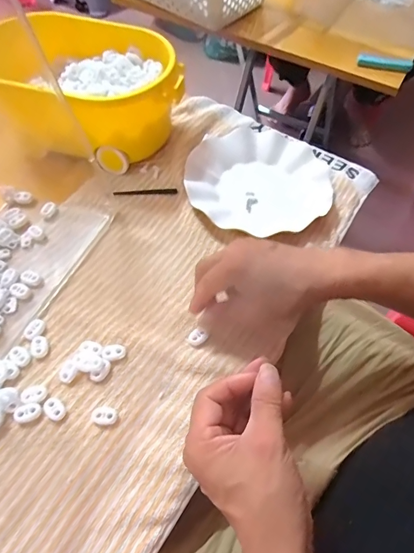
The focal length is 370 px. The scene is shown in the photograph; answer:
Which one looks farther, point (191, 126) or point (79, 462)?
point (191, 126)

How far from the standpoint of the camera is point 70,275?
1.402ft

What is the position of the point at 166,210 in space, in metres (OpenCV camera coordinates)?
(-0.049, -0.080, 0.482)

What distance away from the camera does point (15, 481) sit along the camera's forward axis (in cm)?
31.3

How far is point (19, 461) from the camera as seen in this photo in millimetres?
321

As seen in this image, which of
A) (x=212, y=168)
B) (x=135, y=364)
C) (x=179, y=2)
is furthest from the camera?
(x=179, y=2)

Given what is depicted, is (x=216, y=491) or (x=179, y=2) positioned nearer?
(x=216, y=491)

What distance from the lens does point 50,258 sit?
17.37 inches

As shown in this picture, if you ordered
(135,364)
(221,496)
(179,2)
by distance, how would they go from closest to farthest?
(221,496), (135,364), (179,2)

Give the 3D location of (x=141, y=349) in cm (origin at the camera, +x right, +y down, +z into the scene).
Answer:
(-6.5, 7.4, 37.5)

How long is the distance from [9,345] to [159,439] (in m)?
0.177

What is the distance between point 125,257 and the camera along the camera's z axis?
1.464 ft

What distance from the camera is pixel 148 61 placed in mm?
530

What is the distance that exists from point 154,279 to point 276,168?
0.234 meters

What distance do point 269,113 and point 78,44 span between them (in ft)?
3.002

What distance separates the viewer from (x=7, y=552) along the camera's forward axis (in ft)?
0.919

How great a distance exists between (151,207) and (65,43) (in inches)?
10.77

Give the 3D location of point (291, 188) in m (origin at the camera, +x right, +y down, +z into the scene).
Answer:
(0.112, -0.113, 0.494)

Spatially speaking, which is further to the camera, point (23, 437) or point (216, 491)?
point (23, 437)

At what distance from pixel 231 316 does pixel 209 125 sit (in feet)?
1.110

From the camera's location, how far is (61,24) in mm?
547

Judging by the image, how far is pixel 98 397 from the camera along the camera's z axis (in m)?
0.350

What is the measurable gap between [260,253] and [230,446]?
160mm
